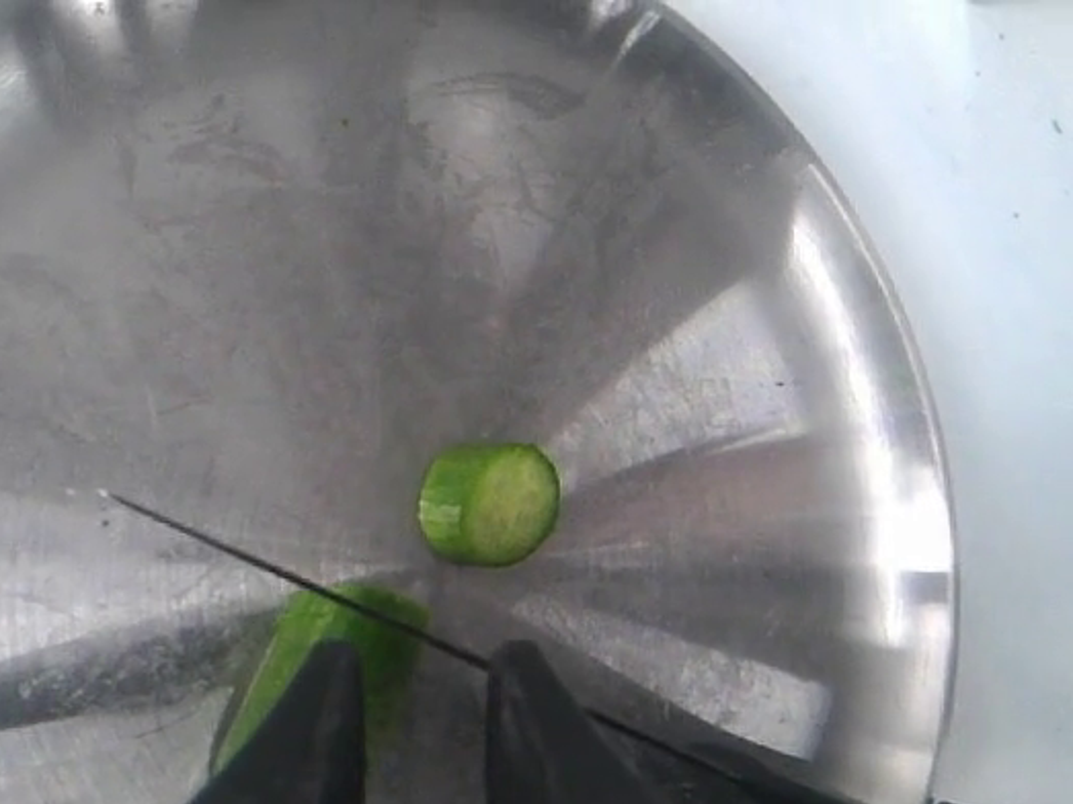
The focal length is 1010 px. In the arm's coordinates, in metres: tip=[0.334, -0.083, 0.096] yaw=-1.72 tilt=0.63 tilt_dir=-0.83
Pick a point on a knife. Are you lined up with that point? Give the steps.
Knife: at (275, 569)
Spot straight below the gripper: (285, 670)
Gap right in the image ≈ -0.002 m
Gap up in the image ≈ 0.017 m
Image right, in the arm's axes = (cos(yaw), sin(yaw)) = (cos(-1.72), sin(-1.72)) = (-0.149, -0.989)
Image up, in the arm's axes = (-sin(yaw), cos(yaw)) = (0.989, -0.149)
Move = gap right · image right + gap up · image up = -0.002 · (-0.149, -0.989) + 0.017 · (0.989, -0.149) = (0.017, -0.001) m
Goal = tip + move = (0.334, -0.083) + (0.017, -0.001) = (0.351, -0.084) m
Distance to move = √(0.017² + (-0.001)²) = 0.017 m
Lined up (within 0.02 m)? 0.017 < 0.02, so yes
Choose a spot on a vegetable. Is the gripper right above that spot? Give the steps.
Vegetable: at (489, 503)
Spot straight below the gripper: (285, 670)
Gap right in the image ≈ 0.033 m
Gap up in the image ≈ 0.028 m
Image right, in the arm's axes = (cos(yaw), sin(yaw)) = (cos(-1.72), sin(-1.72)) = (-0.149, -0.989)
Image up, in the arm's axes = (-sin(yaw), cos(yaw)) = (0.989, -0.149)
Move = gap right · image right + gap up · image up = 0.033 · (-0.149, -0.989) + 0.028 · (0.989, -0.149) = (0.023, -0.037) m
Goal = tip + move = (0.334, -0.083) + (0.023, -0.037) = (0.357, -0.120) m
Distance to move = √(0.023² + (-0.037)²) = 0.044 m
Lined up (within 0.02 m)? 0.044 ≥ 0.02, so no
